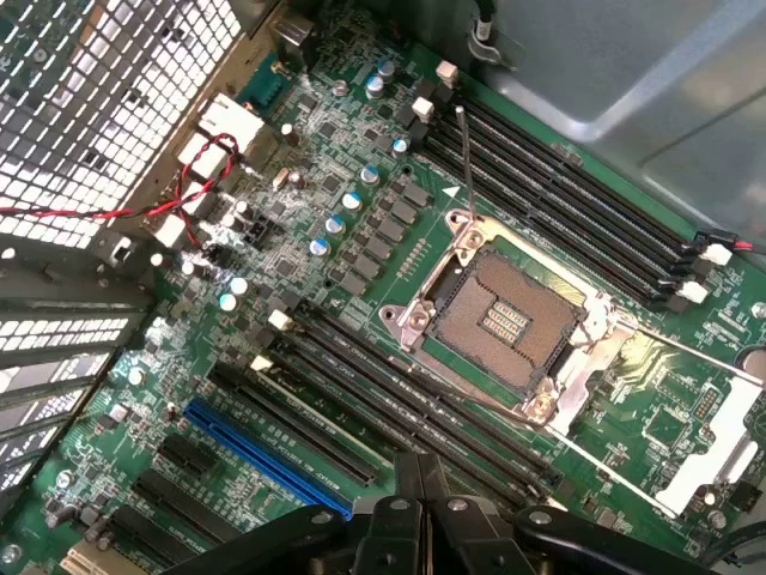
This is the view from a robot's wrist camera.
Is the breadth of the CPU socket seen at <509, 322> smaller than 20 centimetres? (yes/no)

yes

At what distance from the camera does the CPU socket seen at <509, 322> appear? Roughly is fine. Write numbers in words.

twenty-three centimetres

